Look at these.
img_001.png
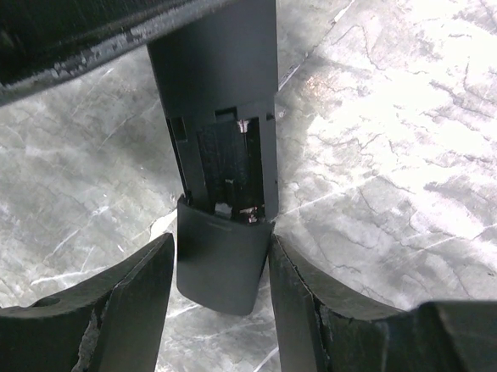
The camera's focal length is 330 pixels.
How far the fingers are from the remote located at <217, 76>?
74 millimeters.

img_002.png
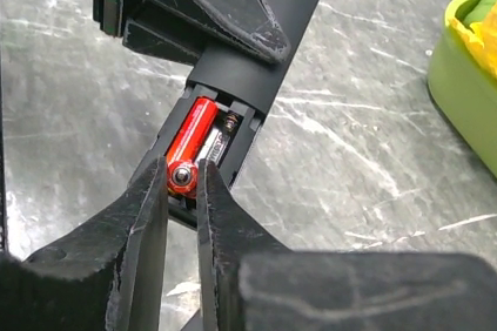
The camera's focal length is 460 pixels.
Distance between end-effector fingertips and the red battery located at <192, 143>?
31 millimeters.

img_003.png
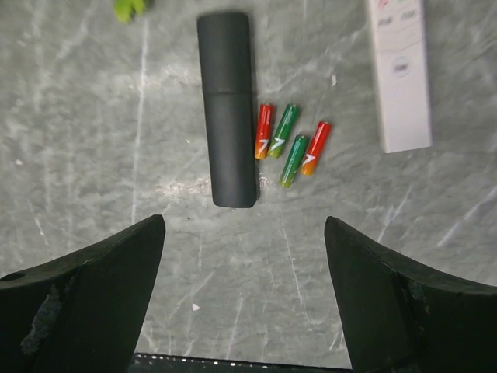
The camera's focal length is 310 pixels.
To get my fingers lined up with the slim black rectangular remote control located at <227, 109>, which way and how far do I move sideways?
16 millimeters to the left.

